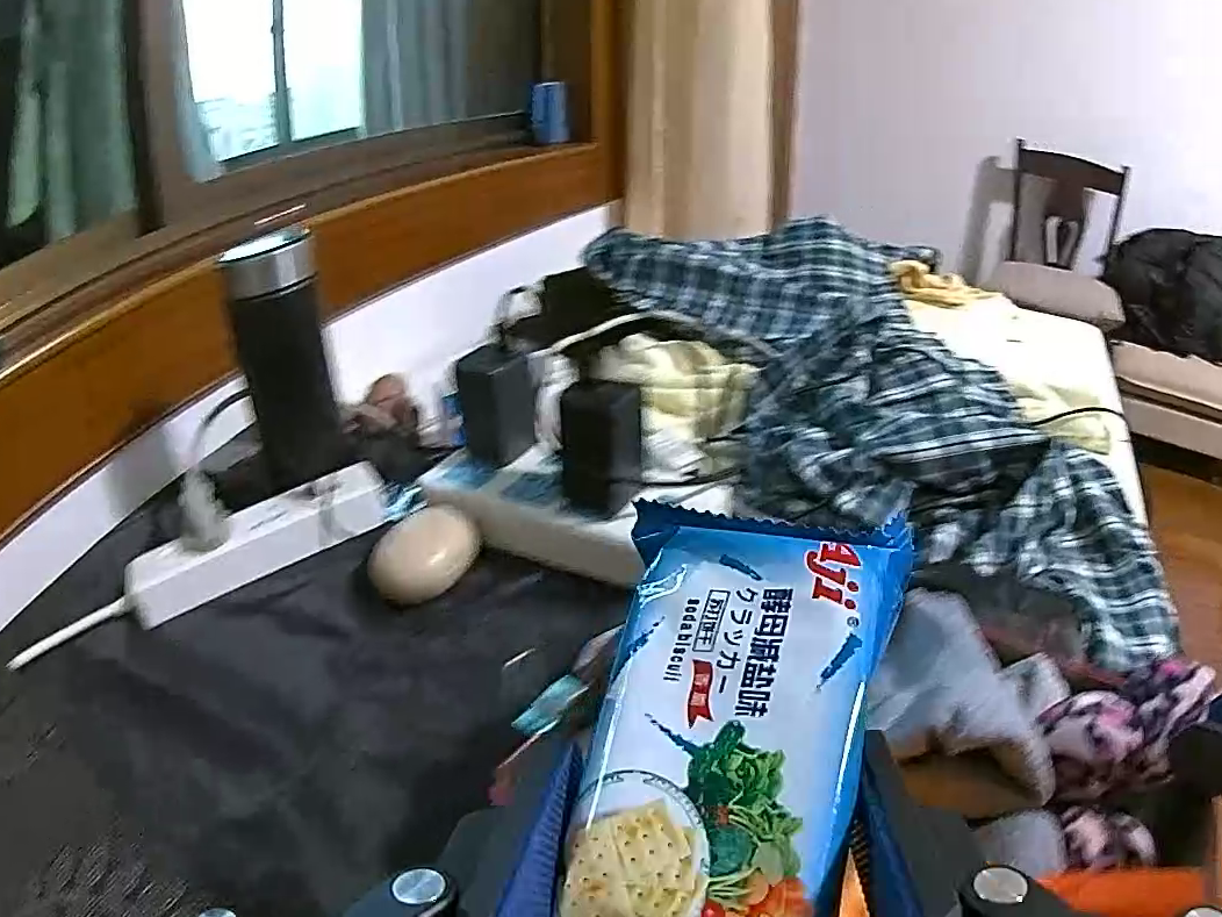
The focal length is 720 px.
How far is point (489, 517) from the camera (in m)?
0.404
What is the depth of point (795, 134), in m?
2.171
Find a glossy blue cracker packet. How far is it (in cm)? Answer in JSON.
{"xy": [710, 812], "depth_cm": 9.8}
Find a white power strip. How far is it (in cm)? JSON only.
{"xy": [284, 529], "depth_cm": 39.0}
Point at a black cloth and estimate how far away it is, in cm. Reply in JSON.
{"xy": [1174, 278], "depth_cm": 178.3}
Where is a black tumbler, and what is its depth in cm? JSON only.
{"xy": [271, 293], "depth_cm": 35.6}
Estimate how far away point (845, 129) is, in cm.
210.7
